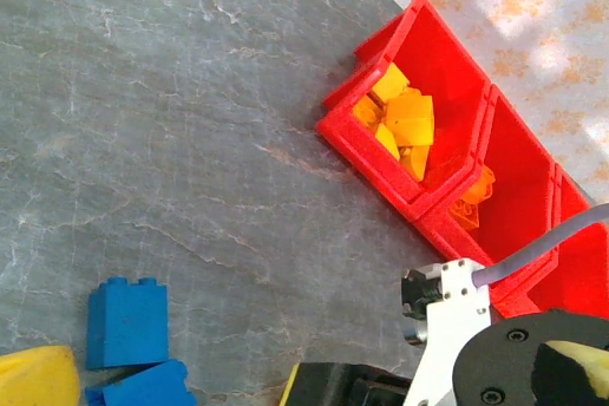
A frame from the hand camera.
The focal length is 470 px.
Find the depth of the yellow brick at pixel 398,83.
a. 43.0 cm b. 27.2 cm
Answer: a
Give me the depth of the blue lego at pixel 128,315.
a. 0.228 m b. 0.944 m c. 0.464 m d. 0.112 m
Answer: a
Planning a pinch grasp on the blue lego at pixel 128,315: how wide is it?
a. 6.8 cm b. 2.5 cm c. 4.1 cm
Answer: c
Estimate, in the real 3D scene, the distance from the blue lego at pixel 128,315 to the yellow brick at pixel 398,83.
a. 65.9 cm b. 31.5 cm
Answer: b
